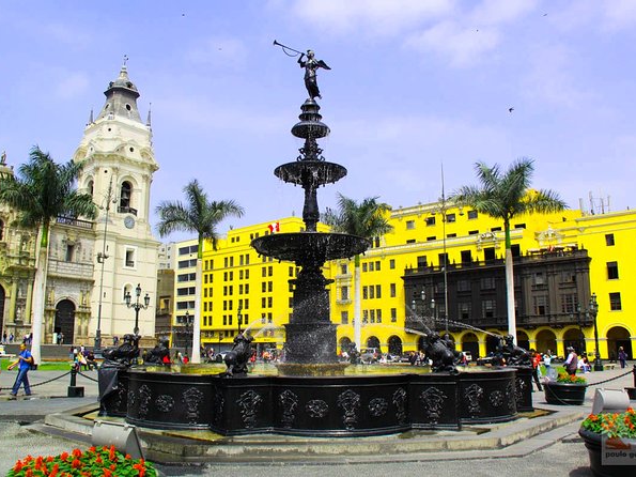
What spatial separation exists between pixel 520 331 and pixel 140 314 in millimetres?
40646

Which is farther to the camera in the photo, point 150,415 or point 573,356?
point 573,356

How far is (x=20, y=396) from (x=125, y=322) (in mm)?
43804

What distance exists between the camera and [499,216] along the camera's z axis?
100 feet

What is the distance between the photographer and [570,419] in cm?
1184

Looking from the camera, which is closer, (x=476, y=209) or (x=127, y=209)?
(x=476, y=209)

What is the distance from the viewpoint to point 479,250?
6008cm

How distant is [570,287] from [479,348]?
10.8 m

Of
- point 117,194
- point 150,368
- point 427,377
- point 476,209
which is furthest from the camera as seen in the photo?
point 117,194

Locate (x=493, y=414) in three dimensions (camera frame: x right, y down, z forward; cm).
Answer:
(320, 321, 1038)

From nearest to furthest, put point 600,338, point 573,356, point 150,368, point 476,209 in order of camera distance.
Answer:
point 150,368 < point 573,356 < point 476,209 < point 600,338

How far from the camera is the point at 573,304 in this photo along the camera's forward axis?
53.5 meters

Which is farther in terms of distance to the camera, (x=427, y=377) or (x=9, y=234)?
(x=9, y=234)

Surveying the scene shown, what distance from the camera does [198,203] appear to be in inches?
1437

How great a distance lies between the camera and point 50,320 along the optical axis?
5510 cm

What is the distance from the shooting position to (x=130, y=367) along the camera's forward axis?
40.5ft

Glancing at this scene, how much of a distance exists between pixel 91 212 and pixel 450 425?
31.5 m

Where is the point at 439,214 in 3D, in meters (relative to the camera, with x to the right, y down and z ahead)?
(14.05, -2.77, 65.57)

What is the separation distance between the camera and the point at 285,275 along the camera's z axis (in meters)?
76.4

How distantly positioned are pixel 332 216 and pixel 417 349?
2708 centimetres

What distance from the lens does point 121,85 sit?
66.1 metres

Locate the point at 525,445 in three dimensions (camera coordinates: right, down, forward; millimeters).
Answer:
(3289, 3280, 9023)

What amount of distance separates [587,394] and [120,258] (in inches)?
2044
